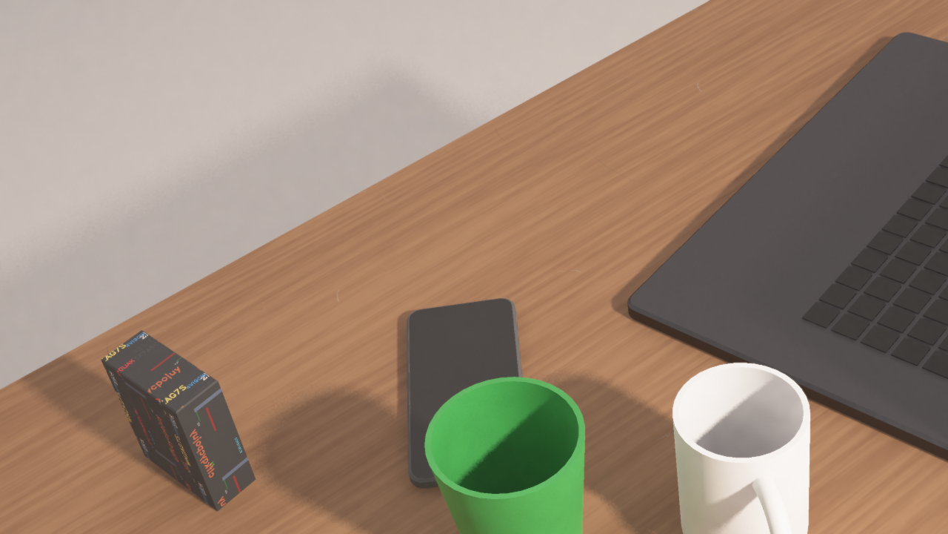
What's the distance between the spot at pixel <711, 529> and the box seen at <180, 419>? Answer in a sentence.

I get 0.283 m.

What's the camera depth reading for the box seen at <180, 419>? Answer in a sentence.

The depth is 0.732 m.

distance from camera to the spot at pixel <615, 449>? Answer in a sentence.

The spot at pixel <615, 449> sits about 0.773 m away.

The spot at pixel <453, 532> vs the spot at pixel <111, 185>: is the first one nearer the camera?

yes

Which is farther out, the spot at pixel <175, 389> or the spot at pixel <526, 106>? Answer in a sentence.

The spot at pixel <526, 106> is the farther one.

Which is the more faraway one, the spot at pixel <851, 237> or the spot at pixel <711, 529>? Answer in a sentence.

The spot at pixel <851, 237> is deeper.

